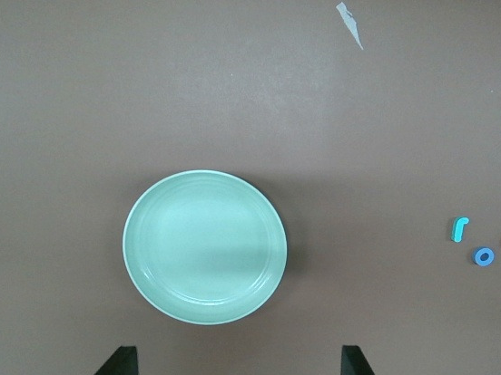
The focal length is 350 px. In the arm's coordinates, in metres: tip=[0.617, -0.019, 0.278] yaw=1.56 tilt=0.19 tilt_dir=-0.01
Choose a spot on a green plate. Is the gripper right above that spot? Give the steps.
Green plate: pixel (206, 251)
Where the gripper would land: (253, 209)
Offset right in the picture ~ -0.060 m
Offset up in the picture ~ -0.054 m
Picture right, in the arm's axes = (cos(yaw), sin(yaw)) = (cos(1.56), sin(1.56)) = (0.011, 1.000)
Picture up, in the arm's axes = (-sin(yaw), cos(yaw)) = (-1.000, 0.011)
Move = offset right * picture right + offset up * picture up = -0.060 * (0.011, 1.000) + (-0.054) * (-1.000, 0.011) = (0.053, -0.061) m
Goal = tip + move = (0.617, -0.019) + (0.053, -0.061) = (0.670, -0.080) m
Distance to move = sqrt(0.053**2 + (-0.061)**2) = 0.081 m
Lined up (within 0.02 m)? 0.081 >= 0.02, so no
